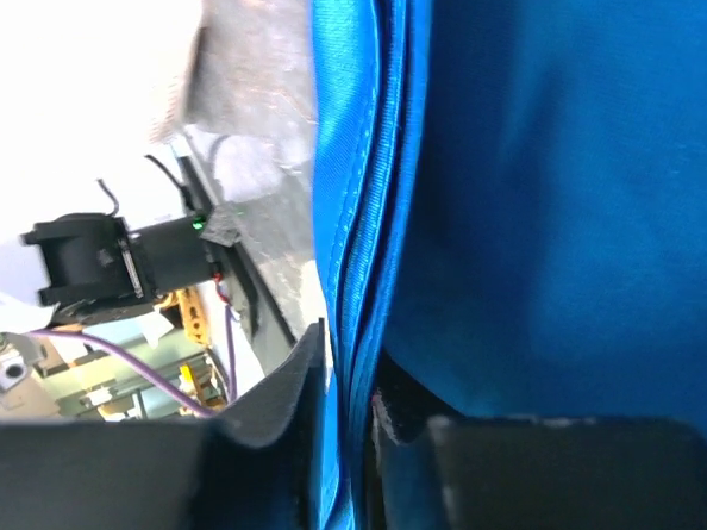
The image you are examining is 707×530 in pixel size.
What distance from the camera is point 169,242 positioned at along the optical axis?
0.40m

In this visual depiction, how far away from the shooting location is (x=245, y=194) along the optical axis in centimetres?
30.2

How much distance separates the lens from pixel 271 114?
0.704 feet

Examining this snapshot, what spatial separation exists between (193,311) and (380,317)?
74.0 centimetres

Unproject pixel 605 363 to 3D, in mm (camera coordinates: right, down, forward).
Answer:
(52, 21, 97)

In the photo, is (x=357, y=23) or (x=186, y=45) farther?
(x=186, y=45)

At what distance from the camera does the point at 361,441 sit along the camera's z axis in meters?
0.10

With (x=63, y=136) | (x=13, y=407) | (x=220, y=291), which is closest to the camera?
(x=63, y=136)

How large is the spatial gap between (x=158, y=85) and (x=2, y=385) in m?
0.80

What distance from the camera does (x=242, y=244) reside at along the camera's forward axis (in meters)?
0.36

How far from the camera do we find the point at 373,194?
10.3cm

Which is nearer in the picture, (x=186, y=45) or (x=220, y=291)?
(x=186, y=45)

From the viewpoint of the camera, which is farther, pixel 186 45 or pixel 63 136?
pixel 63 136

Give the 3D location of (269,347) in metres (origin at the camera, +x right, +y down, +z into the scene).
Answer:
(-0.068, 0.066, 0.374)

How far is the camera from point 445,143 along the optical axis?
0.12m

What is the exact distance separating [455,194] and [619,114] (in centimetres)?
5.0

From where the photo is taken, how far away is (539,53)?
3.34 inches

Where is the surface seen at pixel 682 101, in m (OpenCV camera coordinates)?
(0.047, -0.023, 0.066)

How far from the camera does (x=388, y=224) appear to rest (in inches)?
4.05

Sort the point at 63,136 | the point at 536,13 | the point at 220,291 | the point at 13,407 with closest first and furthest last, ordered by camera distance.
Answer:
the point at 536,13
the point at 63,136
the point at 220,291
the point at 13,407

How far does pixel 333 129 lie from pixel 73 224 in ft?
1.03

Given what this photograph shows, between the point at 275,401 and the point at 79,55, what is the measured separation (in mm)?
230

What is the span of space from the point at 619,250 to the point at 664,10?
3.8 centimetres
